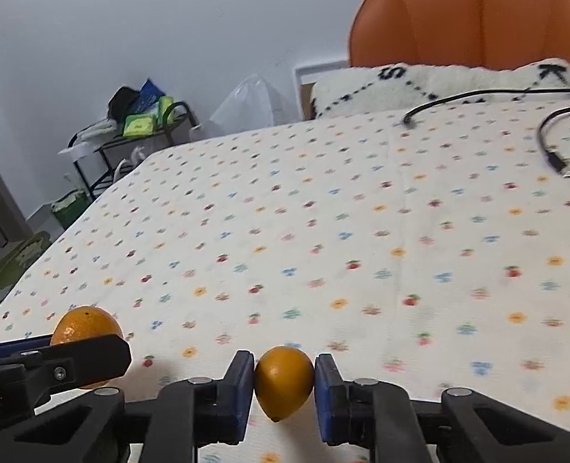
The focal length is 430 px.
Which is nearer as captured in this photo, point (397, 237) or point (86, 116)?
point (397, 237)

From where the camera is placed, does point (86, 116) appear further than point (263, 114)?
Yes

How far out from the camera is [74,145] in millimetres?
1854

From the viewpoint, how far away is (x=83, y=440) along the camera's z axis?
0.209 ft

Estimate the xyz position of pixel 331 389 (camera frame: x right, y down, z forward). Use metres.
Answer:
(0.011, 0.038, 0.100)

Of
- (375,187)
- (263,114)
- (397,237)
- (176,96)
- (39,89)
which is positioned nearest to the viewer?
(397,237)

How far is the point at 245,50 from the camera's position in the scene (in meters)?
1.630

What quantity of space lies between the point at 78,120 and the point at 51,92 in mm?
230

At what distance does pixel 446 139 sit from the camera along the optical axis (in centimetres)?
33.7

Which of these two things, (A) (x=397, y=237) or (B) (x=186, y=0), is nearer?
(A) (x=397, y=237)

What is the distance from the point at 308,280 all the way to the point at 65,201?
2.122 meters

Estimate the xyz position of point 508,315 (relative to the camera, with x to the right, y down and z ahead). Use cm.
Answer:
(10.3, 3.7, 17.7)

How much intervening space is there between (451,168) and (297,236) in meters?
0.125

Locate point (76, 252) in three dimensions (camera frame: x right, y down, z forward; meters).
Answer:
(-0.185, 0.017, 0.352)

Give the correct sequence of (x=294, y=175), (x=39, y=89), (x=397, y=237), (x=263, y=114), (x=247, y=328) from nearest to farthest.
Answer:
(x=247, y=328), (x=397, y=237), (x=294, y=175), (x=263, y=114), (x=39, y=89)

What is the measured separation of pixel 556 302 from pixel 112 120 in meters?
1.950

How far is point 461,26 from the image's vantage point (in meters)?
0.677

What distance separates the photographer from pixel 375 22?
28.28 inches

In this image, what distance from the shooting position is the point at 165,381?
204mm

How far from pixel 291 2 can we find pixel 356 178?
141.2 cm

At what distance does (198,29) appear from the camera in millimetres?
1615

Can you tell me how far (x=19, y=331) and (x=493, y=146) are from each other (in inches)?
15.45

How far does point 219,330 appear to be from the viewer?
0.224 meters
